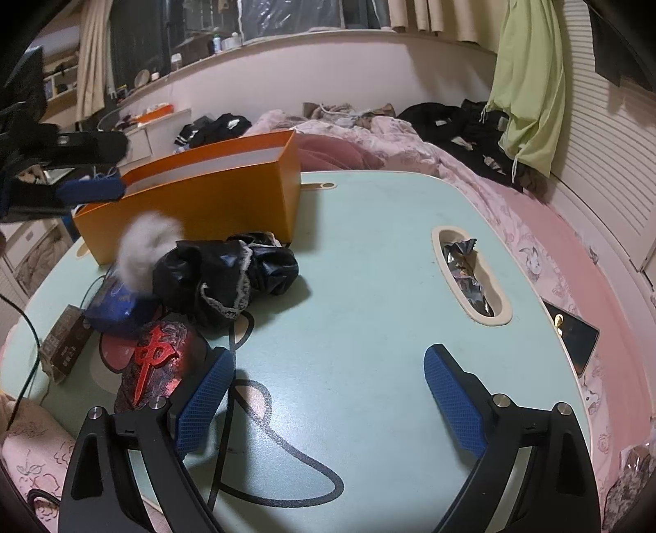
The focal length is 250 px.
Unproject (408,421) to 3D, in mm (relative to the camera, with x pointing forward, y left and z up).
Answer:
(95, -36, -63)

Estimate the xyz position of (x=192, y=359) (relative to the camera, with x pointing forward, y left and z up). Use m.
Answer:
(0.100, 0.063, -0.037)

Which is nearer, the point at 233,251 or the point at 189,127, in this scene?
the point at 233,251

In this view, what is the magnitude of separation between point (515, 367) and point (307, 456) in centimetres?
11.6

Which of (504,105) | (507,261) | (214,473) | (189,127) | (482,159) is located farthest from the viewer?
(189,127)

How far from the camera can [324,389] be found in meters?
0.11

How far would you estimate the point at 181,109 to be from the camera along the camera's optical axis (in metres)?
1.15

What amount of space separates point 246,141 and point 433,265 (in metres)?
0.23

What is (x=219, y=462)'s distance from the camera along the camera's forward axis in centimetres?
8.3

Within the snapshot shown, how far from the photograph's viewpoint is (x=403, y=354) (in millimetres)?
121

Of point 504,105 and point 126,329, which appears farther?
point 504,105

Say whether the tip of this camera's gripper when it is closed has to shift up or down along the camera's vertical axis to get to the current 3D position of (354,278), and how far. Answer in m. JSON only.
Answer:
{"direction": "up", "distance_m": 0.037}

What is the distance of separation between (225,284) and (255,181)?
75mm

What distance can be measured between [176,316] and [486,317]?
18.9 cm

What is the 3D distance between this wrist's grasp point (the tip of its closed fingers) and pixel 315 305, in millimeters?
30

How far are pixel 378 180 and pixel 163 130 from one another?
4.699ft

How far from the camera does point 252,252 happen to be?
0.453 feet

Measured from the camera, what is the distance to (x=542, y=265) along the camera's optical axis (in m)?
0.34

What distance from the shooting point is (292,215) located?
0.668ft

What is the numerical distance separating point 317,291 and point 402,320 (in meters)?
0.06

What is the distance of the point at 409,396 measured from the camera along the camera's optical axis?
104 mm

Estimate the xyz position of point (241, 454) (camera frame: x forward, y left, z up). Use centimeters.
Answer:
(8.7, 3.8, -7.7)

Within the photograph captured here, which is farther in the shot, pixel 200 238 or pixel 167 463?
pixel 200 238

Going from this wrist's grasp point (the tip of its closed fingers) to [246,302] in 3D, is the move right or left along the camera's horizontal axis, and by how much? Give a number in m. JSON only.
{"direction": "left", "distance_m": 0.047}

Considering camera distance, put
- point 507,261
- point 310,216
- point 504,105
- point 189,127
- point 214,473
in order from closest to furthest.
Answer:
1. point 214,473
2. point 507,261
3. point 310,216
4. point 504,105
5. point 189,127

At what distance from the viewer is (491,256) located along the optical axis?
0.17 m

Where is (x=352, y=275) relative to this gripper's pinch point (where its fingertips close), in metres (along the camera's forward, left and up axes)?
(0.037, -0.015, 0.039)
